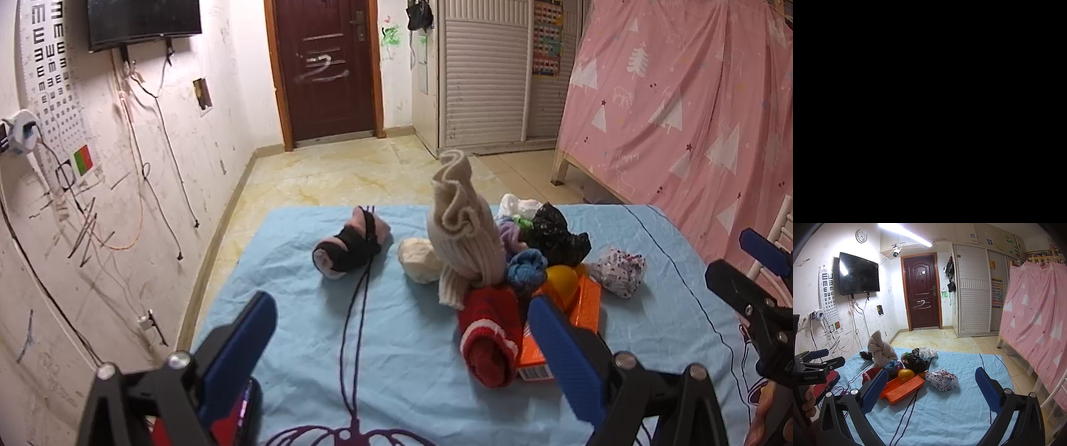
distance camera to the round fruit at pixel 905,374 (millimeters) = 233
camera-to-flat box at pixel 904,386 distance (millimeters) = 208
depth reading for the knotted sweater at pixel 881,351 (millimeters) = 256
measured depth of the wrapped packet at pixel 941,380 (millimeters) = 220
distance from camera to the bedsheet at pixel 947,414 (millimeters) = 163
